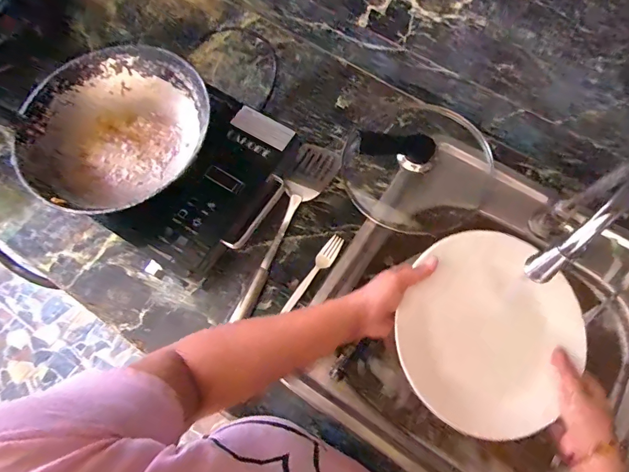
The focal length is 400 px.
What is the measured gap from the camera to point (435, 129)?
68.8cm

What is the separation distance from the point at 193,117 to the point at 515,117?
0.495 metres

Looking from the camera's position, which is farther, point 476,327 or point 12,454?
point 476,327

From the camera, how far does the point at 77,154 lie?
623mm

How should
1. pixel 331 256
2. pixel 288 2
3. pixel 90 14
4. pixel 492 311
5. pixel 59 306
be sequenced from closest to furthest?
1. pixel 492 311
2. pixel 331 256
3. pixel 288 2
4. pixel 90 14
5. pixel 59 306

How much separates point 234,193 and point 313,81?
279 millimetres

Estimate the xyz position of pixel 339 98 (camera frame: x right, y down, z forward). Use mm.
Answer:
(48, -248, 718)

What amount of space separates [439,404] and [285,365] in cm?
21.6

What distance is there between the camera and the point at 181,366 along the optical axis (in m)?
0.425

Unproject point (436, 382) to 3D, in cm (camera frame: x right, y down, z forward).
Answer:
(16.5, 19.6, 51.7)

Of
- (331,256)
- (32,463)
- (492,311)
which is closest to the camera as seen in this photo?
(32,463)

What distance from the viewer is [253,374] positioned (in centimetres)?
44.2

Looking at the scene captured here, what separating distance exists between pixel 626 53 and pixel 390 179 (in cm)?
34.0

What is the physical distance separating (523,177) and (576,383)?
1.122 ft

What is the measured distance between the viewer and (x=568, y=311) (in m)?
0.487

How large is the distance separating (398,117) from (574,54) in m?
0.276

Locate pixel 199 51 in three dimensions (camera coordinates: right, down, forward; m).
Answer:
(-0.221, -0.359, 0.790)

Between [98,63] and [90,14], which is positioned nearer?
[98,63]

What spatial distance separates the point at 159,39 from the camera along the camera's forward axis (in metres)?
0.809

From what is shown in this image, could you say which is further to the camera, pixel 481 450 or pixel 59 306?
pixel 59 306

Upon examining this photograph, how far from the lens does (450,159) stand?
686 millimetres

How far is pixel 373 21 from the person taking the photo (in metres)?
0.622

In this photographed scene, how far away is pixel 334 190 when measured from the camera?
64.0 cm
